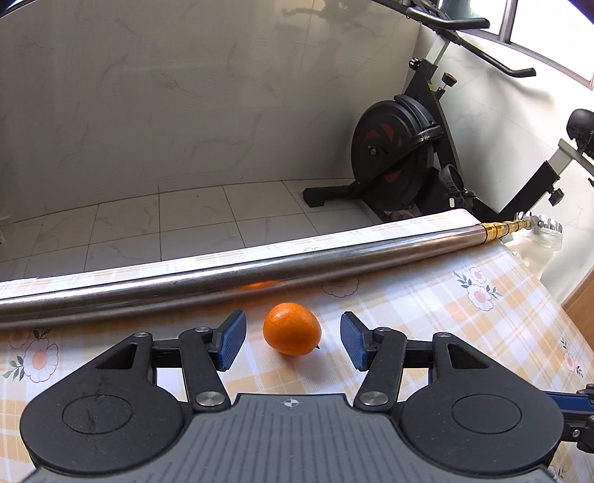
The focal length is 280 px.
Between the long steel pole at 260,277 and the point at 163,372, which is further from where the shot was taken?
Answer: It's the long steel pole at 260,277.
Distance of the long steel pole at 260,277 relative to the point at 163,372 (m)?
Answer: I'd say 0.101 m.
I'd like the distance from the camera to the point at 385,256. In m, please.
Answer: Around 0.257 m.
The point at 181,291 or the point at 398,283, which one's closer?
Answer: The point at 181,291 is closer to the camera.
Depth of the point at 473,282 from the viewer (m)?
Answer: 0.273 m.
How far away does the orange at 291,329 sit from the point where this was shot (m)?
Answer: The orange at 291,329 sits about 0.170 m away.
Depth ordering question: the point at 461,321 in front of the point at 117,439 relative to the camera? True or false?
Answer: False
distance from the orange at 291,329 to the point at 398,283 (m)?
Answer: Looks like 0.135 m.
